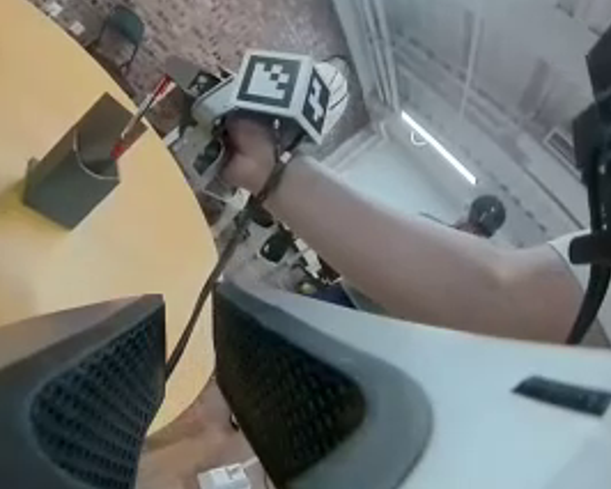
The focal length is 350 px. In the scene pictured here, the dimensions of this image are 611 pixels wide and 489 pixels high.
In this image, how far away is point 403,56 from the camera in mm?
3574

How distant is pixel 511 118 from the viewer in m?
2.954

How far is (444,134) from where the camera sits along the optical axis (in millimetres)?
4143

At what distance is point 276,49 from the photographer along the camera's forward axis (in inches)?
122.45

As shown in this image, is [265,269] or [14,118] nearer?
[14,118]

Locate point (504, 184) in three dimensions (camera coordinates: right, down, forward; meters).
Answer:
(2.289, -0.549, 3.997)

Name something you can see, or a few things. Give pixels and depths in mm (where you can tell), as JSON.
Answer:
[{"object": "marker", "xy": [136, 106]}, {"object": "holder", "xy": [74, 180], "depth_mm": 341}]

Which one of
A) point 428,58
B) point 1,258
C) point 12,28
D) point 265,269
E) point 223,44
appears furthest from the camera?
point 265,269

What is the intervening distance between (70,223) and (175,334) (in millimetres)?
216

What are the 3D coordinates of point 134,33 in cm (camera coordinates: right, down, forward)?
(-112.0, -141.9, 185.1)

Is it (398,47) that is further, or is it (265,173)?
(398,47)

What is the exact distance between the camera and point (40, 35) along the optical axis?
20.74 inches

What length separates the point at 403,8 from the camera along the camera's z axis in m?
3.015

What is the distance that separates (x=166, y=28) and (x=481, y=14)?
94.92 inches

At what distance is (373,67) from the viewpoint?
409.0cm

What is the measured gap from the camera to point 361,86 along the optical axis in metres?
4.493

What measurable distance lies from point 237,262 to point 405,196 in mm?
2665

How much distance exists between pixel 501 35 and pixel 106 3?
305.3 centimetres
